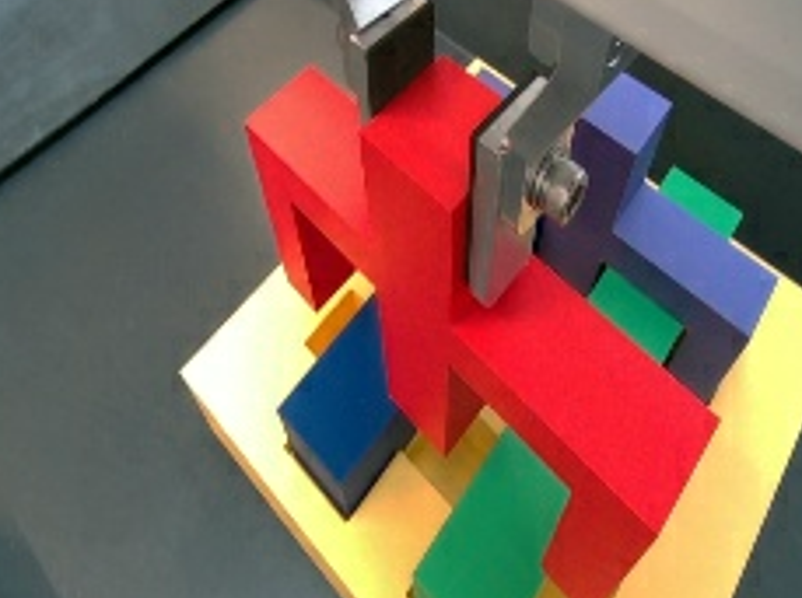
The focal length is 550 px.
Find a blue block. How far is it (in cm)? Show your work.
Pixel: (344, 424)
Edges: (312, 367), (405, 446)
Span in pixels = sqrt((405 - 312)**2 + (446 - 367)**2) = 122 px
Actual span ~ 4.8 cm
Depth = focal length * actual span / span in pixels = 550 * 4.8 / 122 = 21.6 cm
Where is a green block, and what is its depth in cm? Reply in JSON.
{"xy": [481, 575], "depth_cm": 18.9}
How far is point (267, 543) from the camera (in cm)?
27.7
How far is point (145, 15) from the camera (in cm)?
41.7
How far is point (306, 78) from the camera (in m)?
0.198
